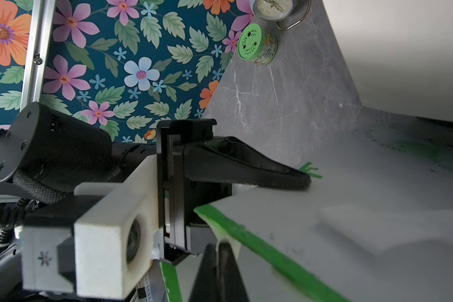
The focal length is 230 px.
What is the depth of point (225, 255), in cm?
8.3
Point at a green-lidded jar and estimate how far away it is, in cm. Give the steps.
Position in the image: (256, 44)
Opposite edges: (240, 37), (276, 52)
Size in the image = √((276 − 240)² + (52 − 37)²) = 39 px
True size ≈ 8.0 cm
Depth = focal length × true size / size in the image = 230 × 8.0 / 39 = 47.2 cm
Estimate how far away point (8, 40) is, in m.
0.44
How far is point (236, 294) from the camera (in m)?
0.07
